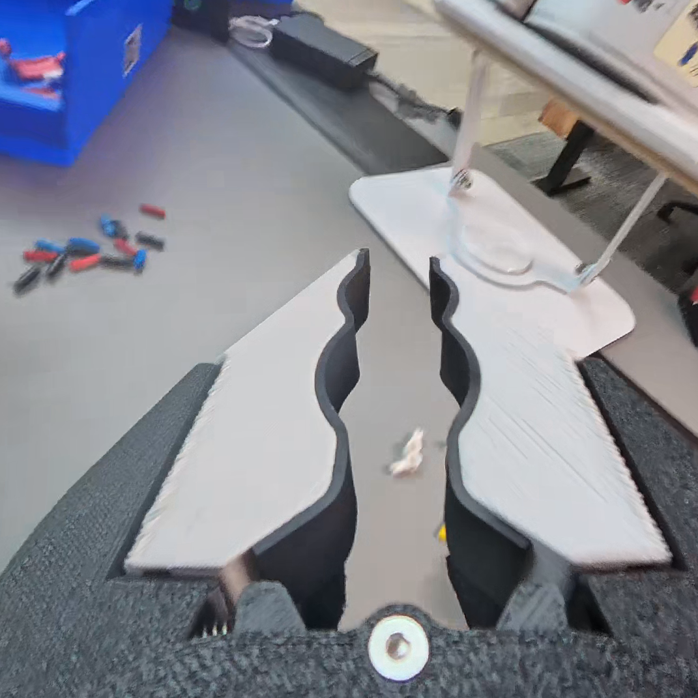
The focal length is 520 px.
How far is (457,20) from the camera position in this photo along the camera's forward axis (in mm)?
302

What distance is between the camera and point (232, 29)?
55.8 cm

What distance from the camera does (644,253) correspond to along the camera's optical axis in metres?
1.892

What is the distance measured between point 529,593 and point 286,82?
1.829ft

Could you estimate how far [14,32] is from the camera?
1.474ft

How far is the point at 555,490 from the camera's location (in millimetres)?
71

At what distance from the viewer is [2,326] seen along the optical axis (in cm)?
27.8

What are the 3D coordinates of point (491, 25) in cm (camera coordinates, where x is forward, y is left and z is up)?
(27.8, -8.2, 18.4)

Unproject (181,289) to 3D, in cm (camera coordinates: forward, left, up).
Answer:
(32.0, 9.6, 3.7)

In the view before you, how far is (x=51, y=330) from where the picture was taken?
28.3 cm

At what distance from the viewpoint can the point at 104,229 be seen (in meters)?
0.330

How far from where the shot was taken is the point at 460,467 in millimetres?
76

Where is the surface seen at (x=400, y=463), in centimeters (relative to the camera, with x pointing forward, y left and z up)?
(27.3, -2.8, -5.8)
